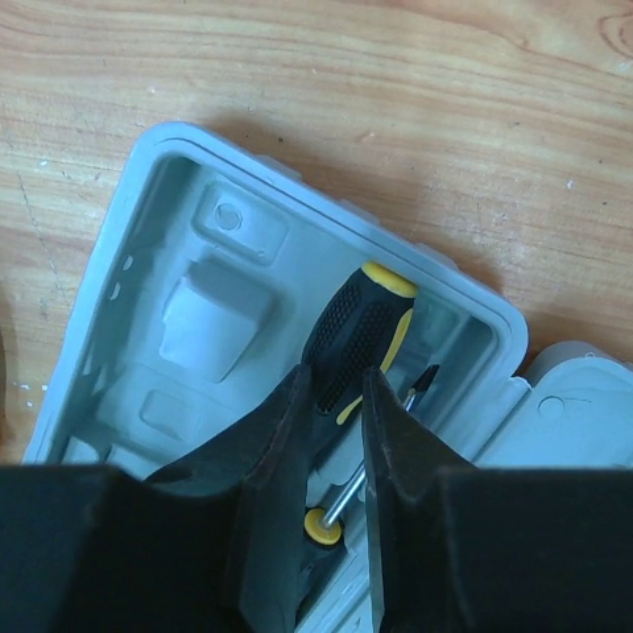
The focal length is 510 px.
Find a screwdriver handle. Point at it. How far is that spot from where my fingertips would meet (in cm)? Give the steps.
Where the fingertips would meet: pixel (338, 380), depth: about 14.9 cm
Screwdriver handle: pixel (359, 330), depth: about 14.0 cm
Forward = object depth - fingertip depth = 14.0 - 14.9 = -0.9 cm
Right of the fingertips: about 0.6 cm
Down from the fingertips: about -1.5 cm
Straight-line distance = sqrt(forward^2 + right^2 + down^2) = sqrt((-0.9)^2 + 0.6^2 + (-1.5)^2) = 1.8 cm
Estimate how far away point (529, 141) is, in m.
0.146
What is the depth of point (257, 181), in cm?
13.6
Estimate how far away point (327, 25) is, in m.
0.139
